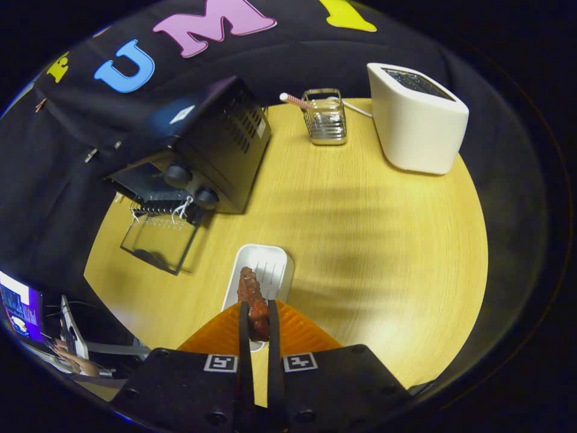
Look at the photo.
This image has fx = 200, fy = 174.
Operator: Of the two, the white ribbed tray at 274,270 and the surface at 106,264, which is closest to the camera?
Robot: The white ribbed tray at 274,270.
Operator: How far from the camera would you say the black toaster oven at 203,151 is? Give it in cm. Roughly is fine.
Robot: 23 cm.
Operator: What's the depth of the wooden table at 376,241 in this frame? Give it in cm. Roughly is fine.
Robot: 26 cm.
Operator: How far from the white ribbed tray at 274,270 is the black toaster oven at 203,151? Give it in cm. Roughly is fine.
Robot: 21 cm.
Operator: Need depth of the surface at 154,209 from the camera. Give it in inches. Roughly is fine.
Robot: 16 in.
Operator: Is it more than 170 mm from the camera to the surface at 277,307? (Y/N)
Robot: N.
